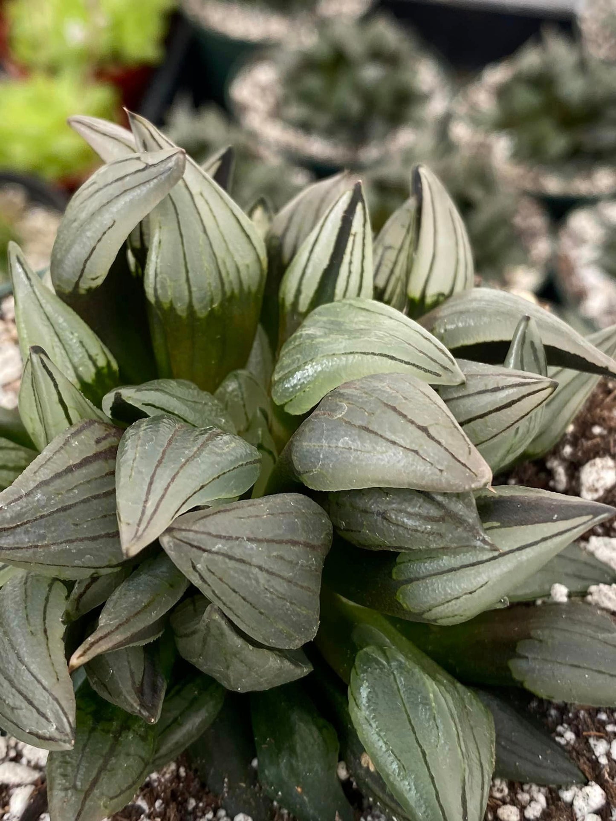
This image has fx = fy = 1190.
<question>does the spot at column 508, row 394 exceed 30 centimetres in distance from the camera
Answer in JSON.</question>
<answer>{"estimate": false}</answer>
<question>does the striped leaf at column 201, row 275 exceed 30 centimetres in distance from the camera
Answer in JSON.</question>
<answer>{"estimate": false}</answer>
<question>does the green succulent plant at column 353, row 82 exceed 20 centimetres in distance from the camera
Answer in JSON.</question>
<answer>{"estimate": true}</answer>
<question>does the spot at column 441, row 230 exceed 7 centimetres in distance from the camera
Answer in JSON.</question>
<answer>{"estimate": true}</answer>
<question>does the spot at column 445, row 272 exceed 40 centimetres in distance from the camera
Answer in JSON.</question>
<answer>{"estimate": false}</answer>
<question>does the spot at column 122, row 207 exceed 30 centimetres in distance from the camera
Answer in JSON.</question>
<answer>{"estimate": false}</answer>
